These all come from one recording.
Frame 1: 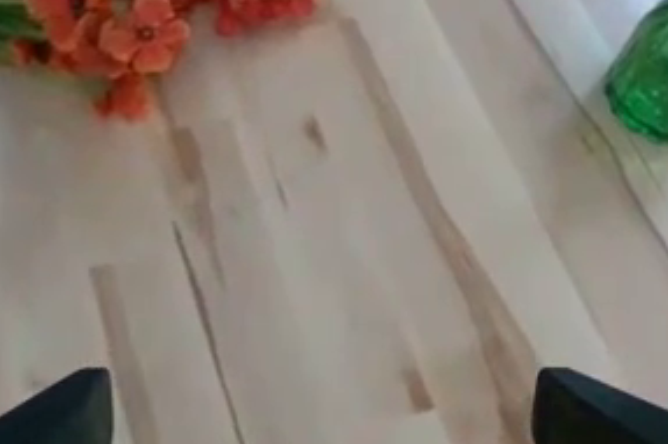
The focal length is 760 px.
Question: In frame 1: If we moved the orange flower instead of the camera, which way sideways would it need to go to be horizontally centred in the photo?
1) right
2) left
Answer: 1

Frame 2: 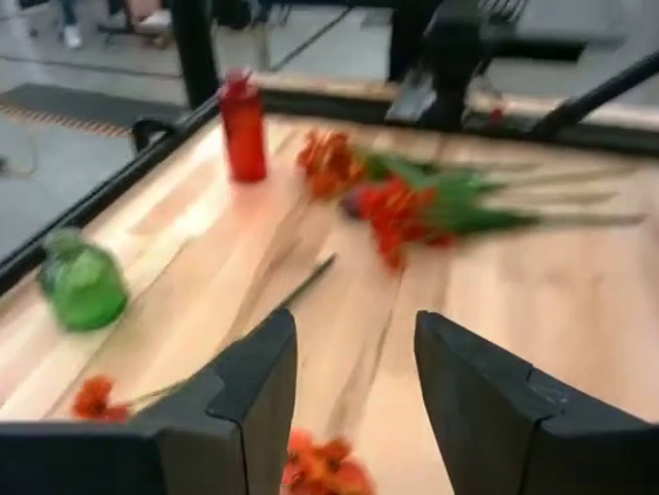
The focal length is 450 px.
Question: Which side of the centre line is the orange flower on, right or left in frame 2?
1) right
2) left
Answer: 2

